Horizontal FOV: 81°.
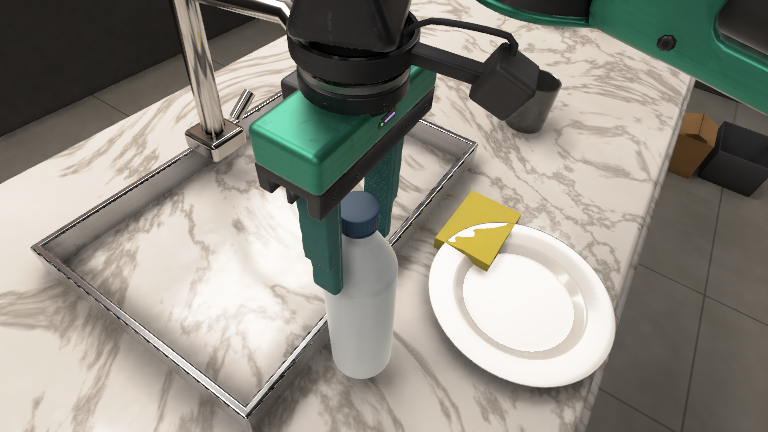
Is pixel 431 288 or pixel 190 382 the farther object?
pixel 431 288

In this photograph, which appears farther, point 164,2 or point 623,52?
point 164,2

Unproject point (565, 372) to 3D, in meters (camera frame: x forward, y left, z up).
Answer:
(0.561, -0.225, -0.194)

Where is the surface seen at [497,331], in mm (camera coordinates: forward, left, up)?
(602, -151, -154)

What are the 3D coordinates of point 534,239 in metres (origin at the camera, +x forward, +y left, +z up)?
(0.699, -0.233, -0.036)

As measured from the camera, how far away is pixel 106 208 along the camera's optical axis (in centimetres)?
64.4

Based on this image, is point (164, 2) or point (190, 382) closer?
point (190, 382)

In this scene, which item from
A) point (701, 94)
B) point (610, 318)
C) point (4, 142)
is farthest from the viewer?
point (701, 94)

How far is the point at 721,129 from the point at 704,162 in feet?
0.662

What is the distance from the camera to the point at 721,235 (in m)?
2.076

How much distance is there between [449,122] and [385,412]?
592 millimetres

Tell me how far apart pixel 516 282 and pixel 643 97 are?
683mm

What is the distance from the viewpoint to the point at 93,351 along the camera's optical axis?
21.42 inches

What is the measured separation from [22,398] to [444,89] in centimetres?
88.0

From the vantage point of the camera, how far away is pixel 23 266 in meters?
0.614

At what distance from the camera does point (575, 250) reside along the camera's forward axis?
2.355 feet

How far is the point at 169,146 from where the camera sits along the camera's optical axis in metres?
0.801

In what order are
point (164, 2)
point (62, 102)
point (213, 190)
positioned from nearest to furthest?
1. point (213, 190)
2. point (62, 102)
3. point (164, 2)

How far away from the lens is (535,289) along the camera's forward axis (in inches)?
25.67

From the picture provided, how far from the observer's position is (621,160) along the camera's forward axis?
88.5 centimetres

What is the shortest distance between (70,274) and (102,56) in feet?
7.400

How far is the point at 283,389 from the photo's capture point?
1.705 ft

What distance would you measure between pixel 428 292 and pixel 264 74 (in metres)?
0.628
